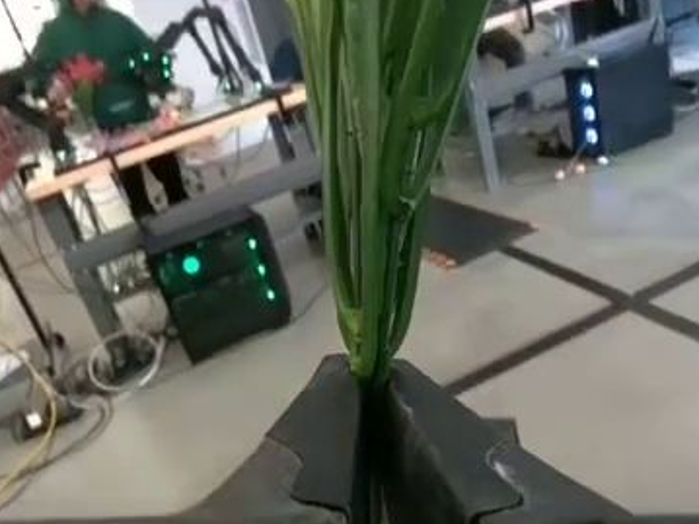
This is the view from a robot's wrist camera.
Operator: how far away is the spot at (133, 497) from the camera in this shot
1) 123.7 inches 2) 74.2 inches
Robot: 2
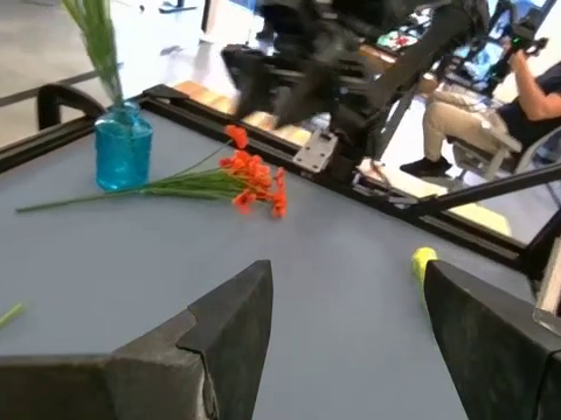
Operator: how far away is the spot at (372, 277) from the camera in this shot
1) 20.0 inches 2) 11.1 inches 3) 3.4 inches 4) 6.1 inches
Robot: 1
